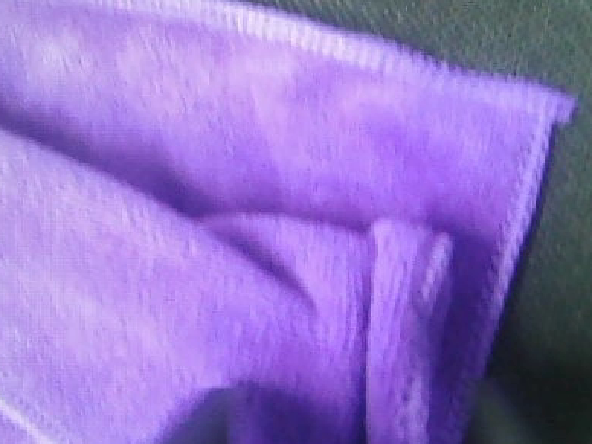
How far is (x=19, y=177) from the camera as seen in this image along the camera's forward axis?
0.494 ft

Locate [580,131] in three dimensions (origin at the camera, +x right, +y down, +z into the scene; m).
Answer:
(0.052, -0.017, 0.139)

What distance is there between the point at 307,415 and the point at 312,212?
0.147 feet

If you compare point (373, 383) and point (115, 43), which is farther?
point (115, 43)

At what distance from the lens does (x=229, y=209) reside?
0.514 ft

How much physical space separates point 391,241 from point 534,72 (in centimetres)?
4.9

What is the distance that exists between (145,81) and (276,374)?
76mm

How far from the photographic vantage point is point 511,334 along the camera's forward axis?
0.138m

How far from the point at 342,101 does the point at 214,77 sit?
29mm

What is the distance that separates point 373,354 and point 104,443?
59 mm

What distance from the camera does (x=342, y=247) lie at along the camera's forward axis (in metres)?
0.124

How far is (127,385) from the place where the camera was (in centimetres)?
14.1

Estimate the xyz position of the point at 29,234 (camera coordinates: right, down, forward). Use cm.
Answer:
(-5.0, 0.2, 14.9)

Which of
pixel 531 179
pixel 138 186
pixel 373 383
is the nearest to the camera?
pixel 373 383

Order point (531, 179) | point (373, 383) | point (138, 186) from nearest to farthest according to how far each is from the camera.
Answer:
point (373, 383)
point (531, 179)
point (138, 186)

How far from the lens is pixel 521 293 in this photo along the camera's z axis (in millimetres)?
138

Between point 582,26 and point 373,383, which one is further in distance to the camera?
point 582,26

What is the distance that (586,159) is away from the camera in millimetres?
138

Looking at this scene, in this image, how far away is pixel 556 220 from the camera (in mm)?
138

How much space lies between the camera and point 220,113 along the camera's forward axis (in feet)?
0.525

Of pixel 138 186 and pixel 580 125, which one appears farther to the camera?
pixel 138 186

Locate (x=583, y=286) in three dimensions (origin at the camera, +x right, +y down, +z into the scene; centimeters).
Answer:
(5.2, 1.2, 13.5)
